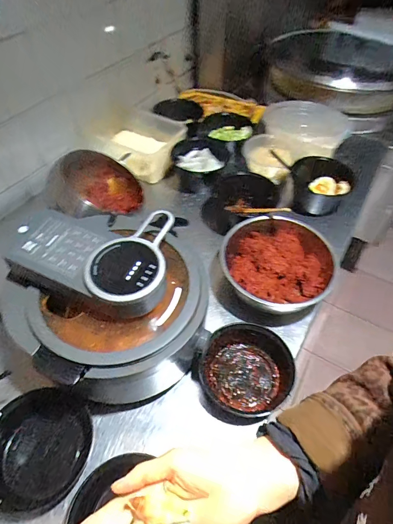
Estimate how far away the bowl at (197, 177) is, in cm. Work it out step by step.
Endpoints: (171, 157), (229, 157)
Real size ≈ 16.9 cm
Size in pixels = 229 - 171 = 58 px
Focal length ≈ 340 px
Distance = focal length * real size / size in pixels = 340 * 16.9 / 58 = 99.1 cm
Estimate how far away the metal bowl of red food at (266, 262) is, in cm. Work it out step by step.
Endpoints: (210, 270), (336, 270)
Real size ≈ 28.0 cm
Size in pixels = 336 - 210 = 126 px
Distance = focal length * real size / size in pixels = 340 * 28.0 / 126 = 75.6 cm
